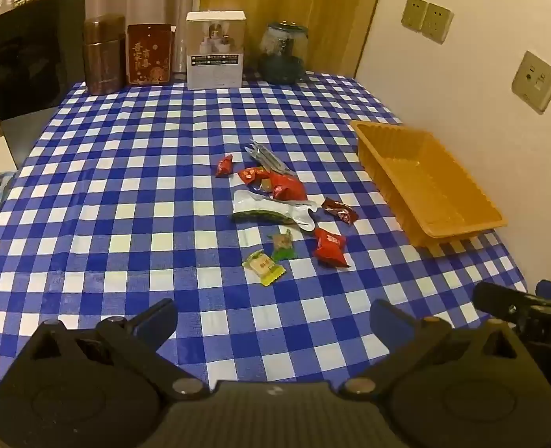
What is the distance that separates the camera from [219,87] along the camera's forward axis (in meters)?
0.66

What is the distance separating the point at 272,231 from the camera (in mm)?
385

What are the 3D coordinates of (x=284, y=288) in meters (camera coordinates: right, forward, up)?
(0.010, 0.330, -0.073)

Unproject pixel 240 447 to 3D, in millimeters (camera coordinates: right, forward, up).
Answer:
(-6, 39, -38)

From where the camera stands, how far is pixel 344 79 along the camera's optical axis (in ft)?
2.79

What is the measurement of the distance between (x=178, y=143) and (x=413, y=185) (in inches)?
17.34

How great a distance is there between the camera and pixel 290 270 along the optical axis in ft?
1.14

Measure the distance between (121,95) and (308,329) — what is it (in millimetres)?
658

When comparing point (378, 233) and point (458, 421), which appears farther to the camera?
point (378, 233)

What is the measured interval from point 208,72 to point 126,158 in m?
0.32

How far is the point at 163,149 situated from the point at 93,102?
0.30 meters

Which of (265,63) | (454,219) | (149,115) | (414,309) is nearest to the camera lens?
(414,309)

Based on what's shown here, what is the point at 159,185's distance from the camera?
414mm

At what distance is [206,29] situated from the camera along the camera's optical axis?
541mm

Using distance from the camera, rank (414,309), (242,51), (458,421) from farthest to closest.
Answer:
(242,51) → (414,309) → (458,421)

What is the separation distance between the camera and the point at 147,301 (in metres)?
0.29

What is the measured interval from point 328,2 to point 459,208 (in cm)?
66.0

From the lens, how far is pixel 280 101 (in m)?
0.66

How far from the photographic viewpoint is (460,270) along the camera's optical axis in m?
0.39

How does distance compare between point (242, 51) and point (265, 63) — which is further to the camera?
point (265, 63)

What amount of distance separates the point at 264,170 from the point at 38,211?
35.7 centimetres

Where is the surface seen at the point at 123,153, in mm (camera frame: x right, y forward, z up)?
(-262, 451, 124)

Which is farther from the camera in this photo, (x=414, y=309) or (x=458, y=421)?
(x=414, y=309)
